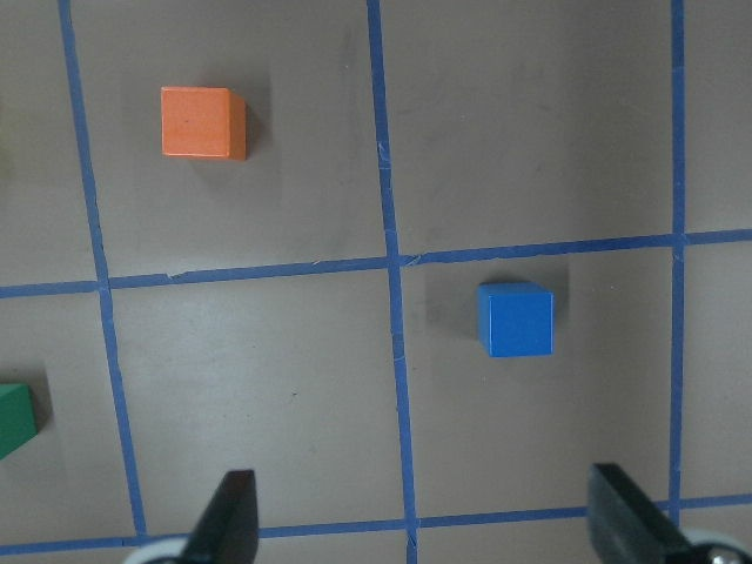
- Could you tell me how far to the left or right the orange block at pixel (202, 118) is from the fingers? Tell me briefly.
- It comes to 139 mm to the left.
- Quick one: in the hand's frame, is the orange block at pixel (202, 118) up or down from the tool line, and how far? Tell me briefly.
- It's 149 mm up in the gripper's frame.
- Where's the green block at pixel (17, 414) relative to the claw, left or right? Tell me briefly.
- Hmm, left.
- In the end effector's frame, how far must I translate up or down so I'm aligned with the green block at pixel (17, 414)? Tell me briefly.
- Shift 88 mm down.
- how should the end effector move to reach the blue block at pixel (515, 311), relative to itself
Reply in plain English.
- Estimate: 91 mm to the right, 7 mm up and 255 mm forward.
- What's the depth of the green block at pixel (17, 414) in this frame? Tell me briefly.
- Approximately 462 mm.
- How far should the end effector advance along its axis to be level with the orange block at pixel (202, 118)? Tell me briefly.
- Roughly 251 mm.
